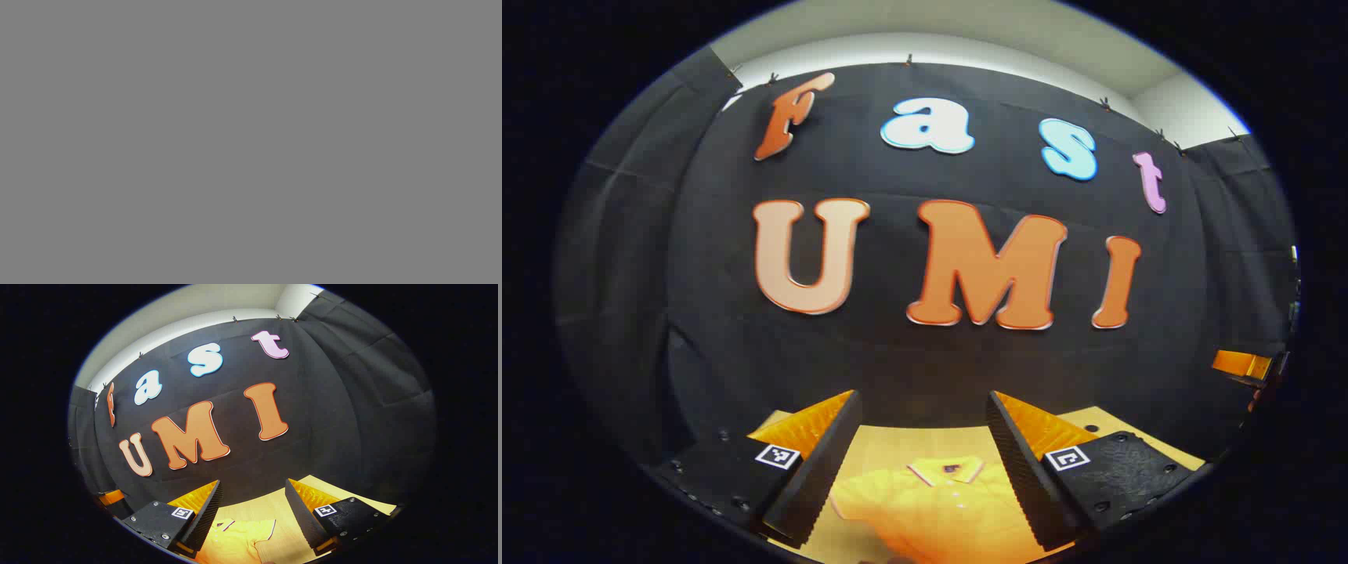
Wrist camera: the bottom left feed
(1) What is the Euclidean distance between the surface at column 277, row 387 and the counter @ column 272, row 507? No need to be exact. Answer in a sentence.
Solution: The estimated distance from the counter @ column 272, row 507 to the surface at column 277, row 387 is 28 in.
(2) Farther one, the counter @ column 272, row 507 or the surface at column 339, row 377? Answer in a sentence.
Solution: Of the counter @ column 272, row 507 and the surface at column 339, row 377, the one sitting further away is the surface at column 339, row 377.
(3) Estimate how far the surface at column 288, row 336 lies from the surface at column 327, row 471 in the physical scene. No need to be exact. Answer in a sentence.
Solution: The straight-line distance between the surface at column 327, row 471 and the surface at column 288, row 336 is 45 in.
